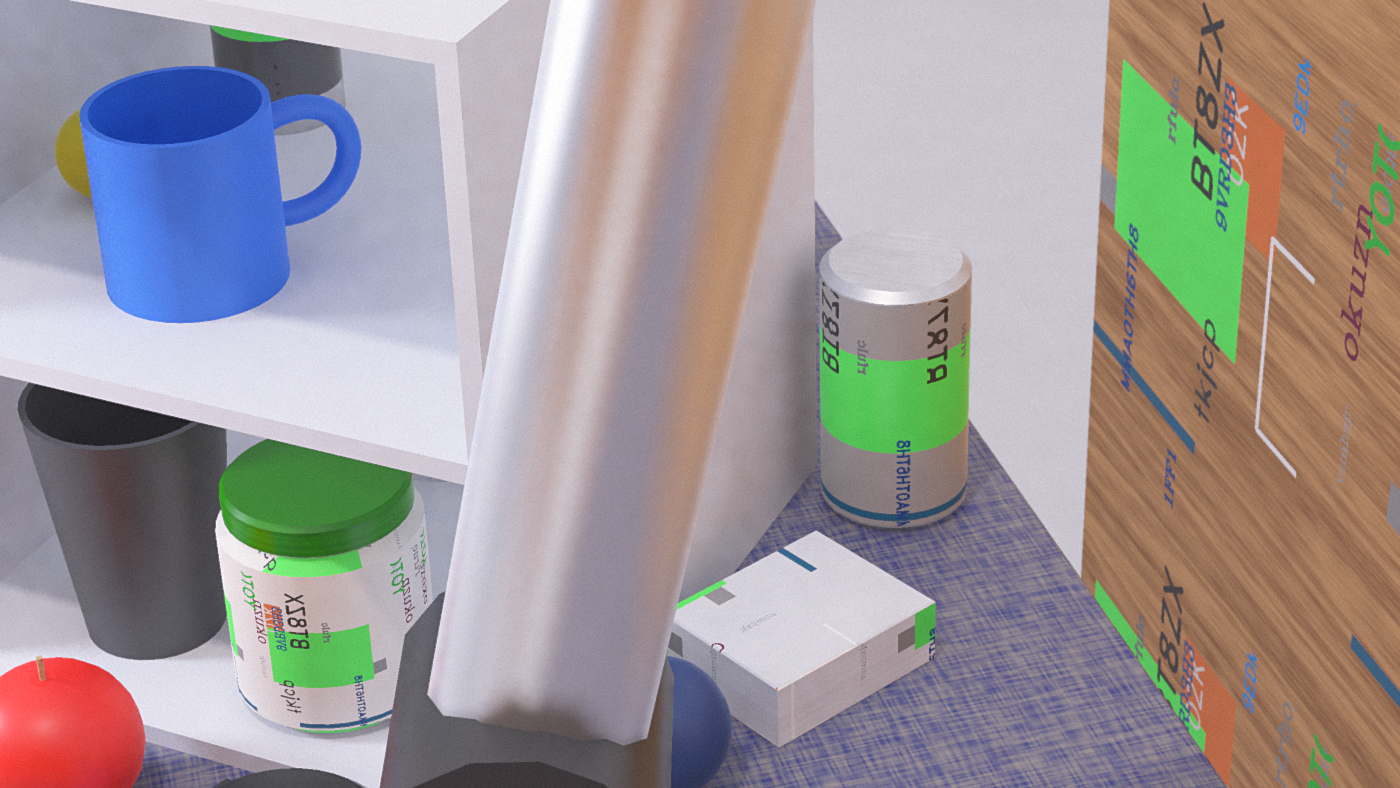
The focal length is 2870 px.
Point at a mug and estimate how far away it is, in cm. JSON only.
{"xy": [203, 194], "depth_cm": 108.2}
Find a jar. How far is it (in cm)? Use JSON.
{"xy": [320, 583], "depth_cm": 110.7}
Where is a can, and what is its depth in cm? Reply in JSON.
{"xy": [894, 377], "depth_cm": 123.4}
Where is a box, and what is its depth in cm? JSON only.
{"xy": [803, 635], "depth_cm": 116.4}
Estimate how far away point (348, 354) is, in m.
1.084
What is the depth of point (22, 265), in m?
1.152
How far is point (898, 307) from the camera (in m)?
1.216
